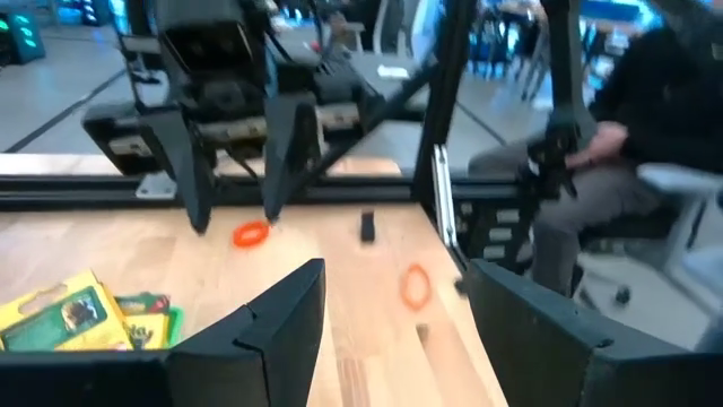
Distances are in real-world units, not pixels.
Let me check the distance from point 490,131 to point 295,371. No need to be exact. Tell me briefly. From point 490,131 to point 295,371 it is 355 cm.
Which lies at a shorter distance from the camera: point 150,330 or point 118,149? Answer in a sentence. Of point 118,149 and point 150,330, the one nearer the lens is point 118,149.
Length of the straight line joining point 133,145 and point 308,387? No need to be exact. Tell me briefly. Point 133,145 and point 308,387 sit about 23 cm from each other.
